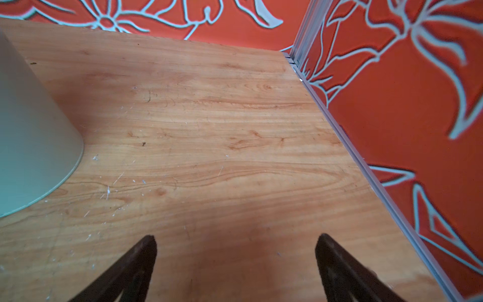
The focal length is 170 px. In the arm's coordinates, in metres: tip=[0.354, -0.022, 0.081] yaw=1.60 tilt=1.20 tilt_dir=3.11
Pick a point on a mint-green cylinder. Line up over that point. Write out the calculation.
Mint-green cylinder: pixel (41, 141)
Spot straight below the gripper: (225, 266)
Error right in the image ≈ -0.155 m
Error up in the image ≈ 0.066 m
Image right, in the arm's axes = (cos(yaw), sin(yaw)) = (cos(1.60), sin(1.60)) = (-0.029, 1.000)
Image up, in the arm's axes = (-sin(yaw), cos(yaw)) = (-1.000, -0.029)
Move = error right × image right + error up × image up = -0.155 × (-0.029, 1.000) + 0.066 × (-1.000, -0.029) = (-0.062, -0.157) m
New position = tip + move = (0.354, -0.022) + (-0.062, -0.157) = (0.292, -0.179) m
Length of the move = √((-0.062)² + (-0.157)²) = 0.169 m
Lined up to begin with (within 0.02 m)? 0.169 ≥ 0.02, so no
